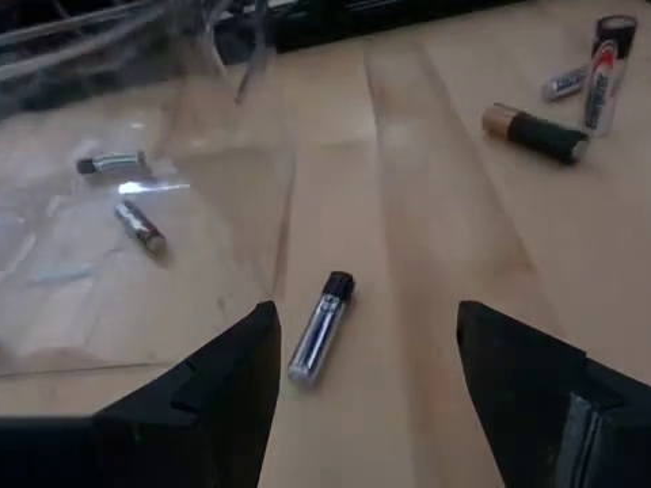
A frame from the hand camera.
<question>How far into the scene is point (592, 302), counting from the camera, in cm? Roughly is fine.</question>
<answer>Depth: 14 cm.</answer>
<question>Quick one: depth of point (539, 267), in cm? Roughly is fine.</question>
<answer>16 cm or so.</answer>
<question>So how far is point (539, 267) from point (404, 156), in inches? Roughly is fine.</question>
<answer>Straight line: 4 in.</answer>
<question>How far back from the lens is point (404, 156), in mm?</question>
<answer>About 225 mm from the camera.</answer>
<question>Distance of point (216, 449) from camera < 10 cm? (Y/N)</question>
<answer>Y</answer>
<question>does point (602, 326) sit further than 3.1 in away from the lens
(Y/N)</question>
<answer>Y</answer>
